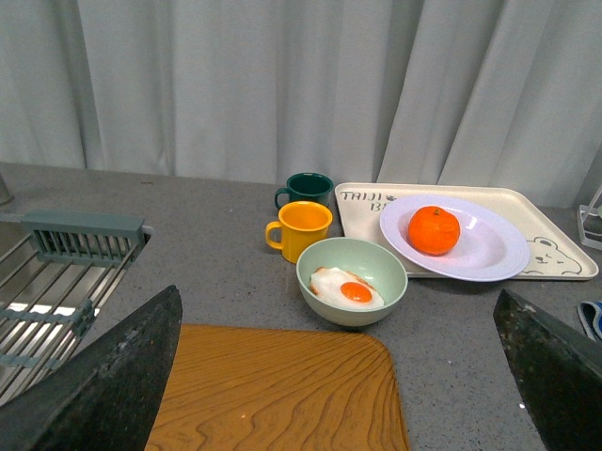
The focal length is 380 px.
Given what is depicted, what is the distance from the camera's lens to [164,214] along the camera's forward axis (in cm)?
65.0

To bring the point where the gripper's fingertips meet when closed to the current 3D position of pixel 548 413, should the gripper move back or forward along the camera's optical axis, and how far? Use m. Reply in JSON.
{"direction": "back", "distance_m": 0.022}

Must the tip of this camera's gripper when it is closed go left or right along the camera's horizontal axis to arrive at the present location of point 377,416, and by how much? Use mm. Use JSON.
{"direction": "right", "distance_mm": 62}

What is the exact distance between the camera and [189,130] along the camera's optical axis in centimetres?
70.4

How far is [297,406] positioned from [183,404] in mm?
107

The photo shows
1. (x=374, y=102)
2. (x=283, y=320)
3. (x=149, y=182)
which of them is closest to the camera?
(x=283, y=320)

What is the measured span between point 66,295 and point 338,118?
523 millimetres

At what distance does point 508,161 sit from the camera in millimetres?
716

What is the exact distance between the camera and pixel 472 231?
2.114 feet

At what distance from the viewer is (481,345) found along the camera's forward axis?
440 millimetres

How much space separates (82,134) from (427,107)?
0.67 metres

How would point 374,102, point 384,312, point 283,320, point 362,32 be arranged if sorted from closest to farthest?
point 384,312, point 283,320, point 362,32, point 374,102

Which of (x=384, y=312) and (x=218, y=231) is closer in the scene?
(x=384, y=312)

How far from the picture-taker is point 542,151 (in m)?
0.69

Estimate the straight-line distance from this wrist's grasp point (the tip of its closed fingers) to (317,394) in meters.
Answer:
0.30

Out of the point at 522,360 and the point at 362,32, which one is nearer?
the point at 522,360

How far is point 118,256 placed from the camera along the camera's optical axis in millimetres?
631

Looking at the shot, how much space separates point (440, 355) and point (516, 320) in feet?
1.22

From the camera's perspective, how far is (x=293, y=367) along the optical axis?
38.8 cm

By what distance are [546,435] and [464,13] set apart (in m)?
0.66

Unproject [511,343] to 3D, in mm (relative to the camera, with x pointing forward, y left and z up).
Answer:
(92, -52, -28)

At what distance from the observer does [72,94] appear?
0.70 m

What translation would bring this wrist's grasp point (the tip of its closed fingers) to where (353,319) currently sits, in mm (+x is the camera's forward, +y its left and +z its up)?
(312, -48, -80)

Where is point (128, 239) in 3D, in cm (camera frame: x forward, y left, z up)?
(60.7, 27.9, -1.3)

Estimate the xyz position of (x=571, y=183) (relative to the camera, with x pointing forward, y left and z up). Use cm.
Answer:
(72.0, -52.5, 9.2)

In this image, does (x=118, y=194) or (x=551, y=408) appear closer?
(x=551, y=408)

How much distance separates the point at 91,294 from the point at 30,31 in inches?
18.02
